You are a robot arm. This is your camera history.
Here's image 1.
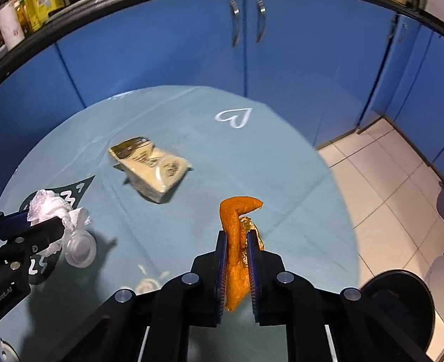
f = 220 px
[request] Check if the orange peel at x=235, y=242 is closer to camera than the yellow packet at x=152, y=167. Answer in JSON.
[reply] {"result": true}
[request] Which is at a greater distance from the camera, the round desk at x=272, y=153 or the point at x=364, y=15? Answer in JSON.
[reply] {"result": "point at x=364, y=15"}
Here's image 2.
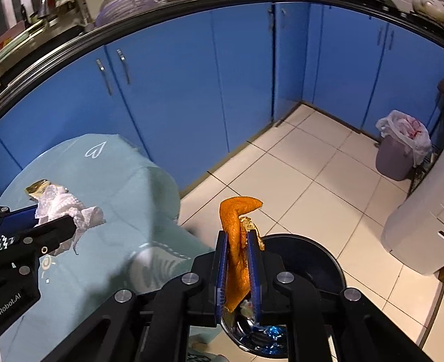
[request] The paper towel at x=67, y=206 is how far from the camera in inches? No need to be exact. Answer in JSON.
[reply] {"result_in": 5}
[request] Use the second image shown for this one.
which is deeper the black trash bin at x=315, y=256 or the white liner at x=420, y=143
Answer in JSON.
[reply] {"result": "white liner"}
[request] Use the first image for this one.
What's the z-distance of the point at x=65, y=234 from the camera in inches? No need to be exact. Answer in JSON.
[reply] {"result_in": 5}
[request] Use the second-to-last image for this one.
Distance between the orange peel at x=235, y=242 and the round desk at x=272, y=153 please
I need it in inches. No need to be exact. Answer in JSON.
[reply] {"result_in": 6}
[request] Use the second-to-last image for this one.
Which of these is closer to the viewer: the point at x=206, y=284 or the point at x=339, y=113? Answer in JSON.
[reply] {"result": "point at x=206, y=284"}
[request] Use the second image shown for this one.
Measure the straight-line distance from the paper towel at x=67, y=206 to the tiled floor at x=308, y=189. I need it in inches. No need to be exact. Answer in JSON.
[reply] {"result_in": 39}
